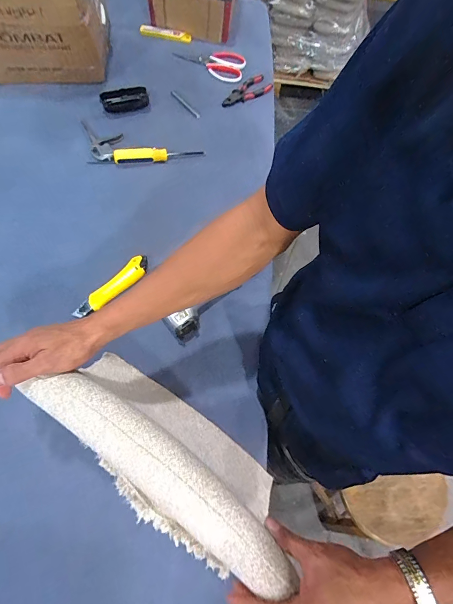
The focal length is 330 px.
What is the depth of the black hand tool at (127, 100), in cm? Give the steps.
Opposite edges: (101, 104), (149, 96)
True span across the line of sight ≈ 11.3 cm
Apparent span = √((149 - 101)² + (104 - 96)²) = 49 px
Distance = focal length · true span / apparent span = 330 · 11.3 / 49 = 76.1 cm
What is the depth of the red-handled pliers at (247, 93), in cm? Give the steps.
Opposite edges: (221, 105), (272, 83)
True span across the line of sight ≈ 14.0 cm
Apparent span = √((272 - 221)² + (105 - 83)²) = 56 px
Distance = focal length · true span / apparent span = 330 · 14.0 / 56 = 82.5 cm
